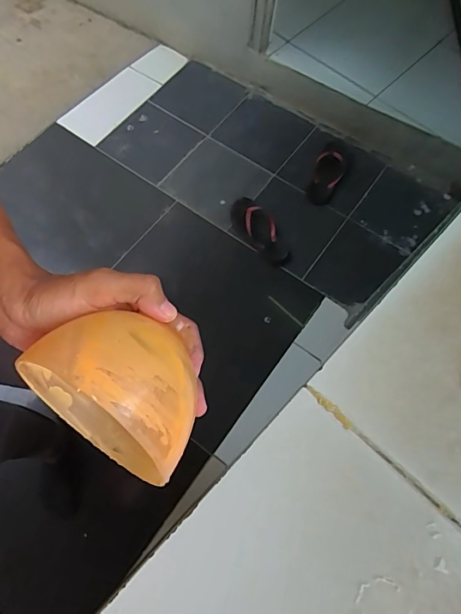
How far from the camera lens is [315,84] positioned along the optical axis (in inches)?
60.26

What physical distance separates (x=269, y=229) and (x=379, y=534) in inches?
44.76

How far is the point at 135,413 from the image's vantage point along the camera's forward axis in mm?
214

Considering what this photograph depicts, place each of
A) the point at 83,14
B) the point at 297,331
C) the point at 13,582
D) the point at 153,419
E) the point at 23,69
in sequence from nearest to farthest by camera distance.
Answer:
the point at 153,419 < the point at 13,582 < the point at 297,331 < the point at 23,69 < the point at 83,14

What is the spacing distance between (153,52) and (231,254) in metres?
0.974

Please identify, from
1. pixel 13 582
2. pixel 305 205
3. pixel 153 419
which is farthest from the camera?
pixel 305 205

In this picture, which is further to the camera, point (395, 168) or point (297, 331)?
point (395, 168)

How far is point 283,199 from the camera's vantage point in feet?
4.780

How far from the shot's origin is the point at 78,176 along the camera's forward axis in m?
1.530

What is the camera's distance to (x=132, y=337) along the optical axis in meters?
0.238

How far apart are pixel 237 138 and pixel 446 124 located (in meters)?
0.690

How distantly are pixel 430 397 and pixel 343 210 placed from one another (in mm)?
1145

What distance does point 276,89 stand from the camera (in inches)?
63.49

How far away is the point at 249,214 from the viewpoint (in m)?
1.413

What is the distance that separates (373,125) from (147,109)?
83.3 centimetres

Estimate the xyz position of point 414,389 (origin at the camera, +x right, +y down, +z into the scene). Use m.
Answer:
(0.166, 0.074, 0.405)

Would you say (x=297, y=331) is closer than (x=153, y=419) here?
No

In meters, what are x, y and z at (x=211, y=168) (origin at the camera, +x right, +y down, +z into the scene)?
(-0.072, -0.496, 1.511)

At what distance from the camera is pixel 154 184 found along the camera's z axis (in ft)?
4.847

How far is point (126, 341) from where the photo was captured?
236 millimetres

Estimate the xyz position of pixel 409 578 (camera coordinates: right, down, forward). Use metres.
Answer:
(0.138, 0.211, 0.348)

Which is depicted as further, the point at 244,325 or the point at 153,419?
the point at 244,325

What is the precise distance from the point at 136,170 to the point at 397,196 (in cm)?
90.4
